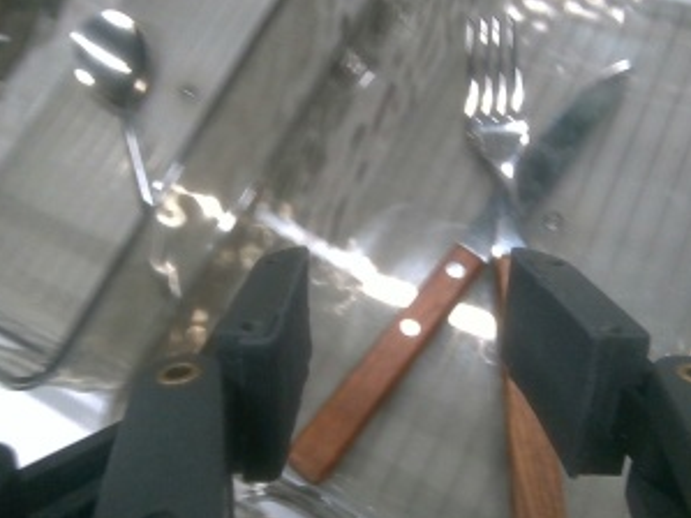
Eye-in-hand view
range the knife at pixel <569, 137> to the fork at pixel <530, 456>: 12.8 cm
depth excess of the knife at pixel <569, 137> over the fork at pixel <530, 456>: 4.4 cm
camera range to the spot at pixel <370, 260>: 20.3 cm
